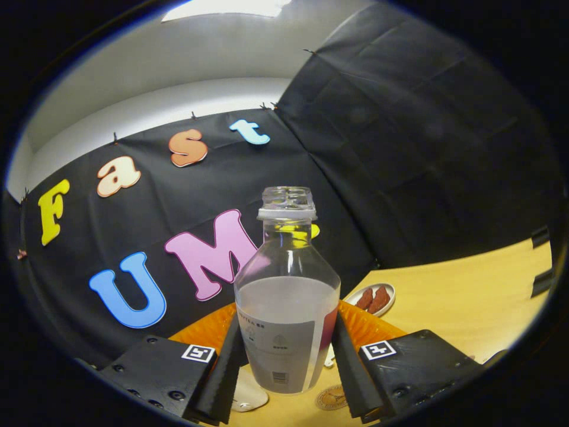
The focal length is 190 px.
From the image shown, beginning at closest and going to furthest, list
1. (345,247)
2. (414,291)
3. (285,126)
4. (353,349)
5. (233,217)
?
(353,349), (414,291), (233,217), (345,247), (285,126)

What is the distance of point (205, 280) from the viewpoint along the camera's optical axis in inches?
24.70

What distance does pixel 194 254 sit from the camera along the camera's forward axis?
0.658 m

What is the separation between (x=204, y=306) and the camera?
22.61 inches

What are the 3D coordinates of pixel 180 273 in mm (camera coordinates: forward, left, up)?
(600, 379, -245)

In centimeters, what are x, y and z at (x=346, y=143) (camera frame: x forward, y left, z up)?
(108.3, -37.7, 50.0)

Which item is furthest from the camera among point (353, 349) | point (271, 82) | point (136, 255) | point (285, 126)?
point (271, 82)

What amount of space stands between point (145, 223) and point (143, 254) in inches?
5.77

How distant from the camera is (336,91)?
38.45 inches

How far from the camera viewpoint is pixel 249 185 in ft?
3.056

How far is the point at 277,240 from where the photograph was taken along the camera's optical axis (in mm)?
101

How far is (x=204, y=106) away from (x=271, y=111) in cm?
56.1

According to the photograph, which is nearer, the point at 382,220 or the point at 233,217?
the point at 233,217

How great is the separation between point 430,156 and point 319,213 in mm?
701

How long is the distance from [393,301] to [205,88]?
2.100 metres

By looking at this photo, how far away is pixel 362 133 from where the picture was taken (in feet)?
3.210

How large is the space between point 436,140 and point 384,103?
1.203 ft

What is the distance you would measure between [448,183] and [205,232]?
1.155 m

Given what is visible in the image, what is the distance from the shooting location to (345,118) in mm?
1020

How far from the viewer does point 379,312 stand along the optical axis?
453mm

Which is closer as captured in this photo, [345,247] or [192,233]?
[192,233]

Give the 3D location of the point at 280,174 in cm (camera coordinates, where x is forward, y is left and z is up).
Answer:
(106.1, 2.2, 25.2)
